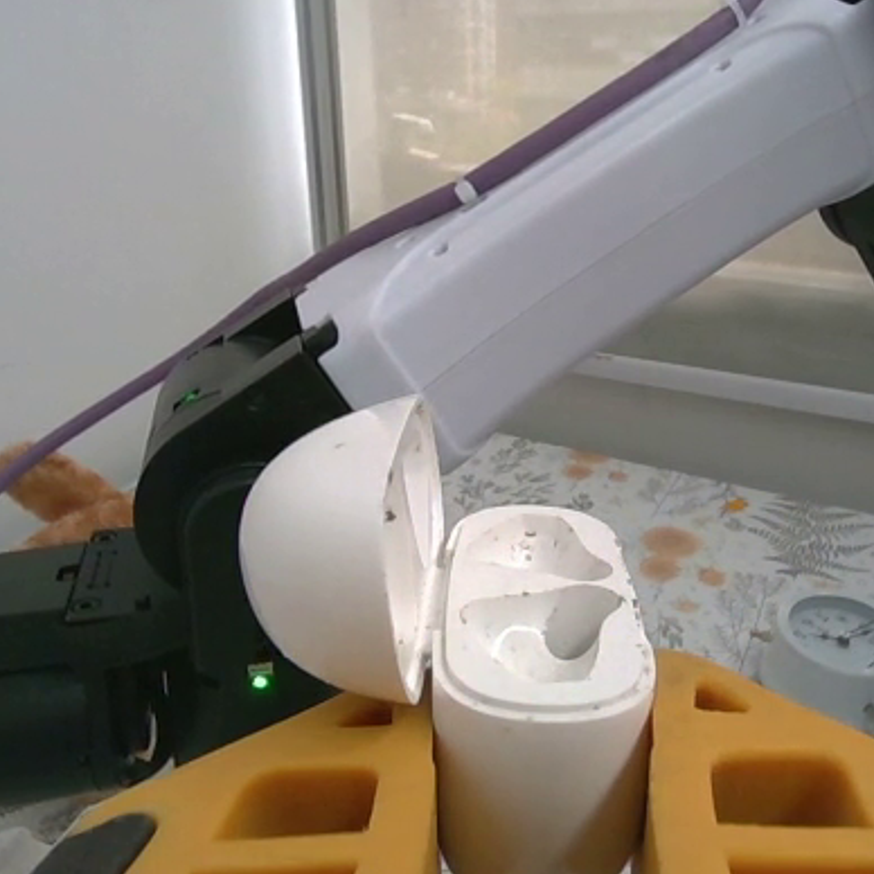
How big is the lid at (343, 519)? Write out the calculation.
True size ≈ 2.6 cm
Endpoints: (323, 681), (357, 413)
Apparent size = √((357 - 323)² + (681 - 413)²) = 270 px
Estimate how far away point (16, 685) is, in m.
0.242
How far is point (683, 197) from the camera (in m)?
0.244
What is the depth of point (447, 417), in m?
0.243
